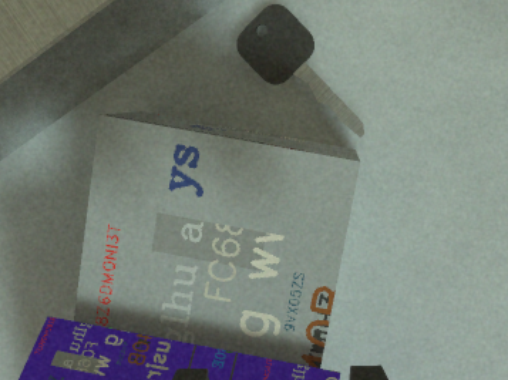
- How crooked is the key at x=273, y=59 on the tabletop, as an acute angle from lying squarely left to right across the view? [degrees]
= 45
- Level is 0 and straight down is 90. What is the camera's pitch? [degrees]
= 80
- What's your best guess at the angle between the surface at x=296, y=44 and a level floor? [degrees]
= 0
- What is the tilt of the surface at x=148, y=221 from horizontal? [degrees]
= 0
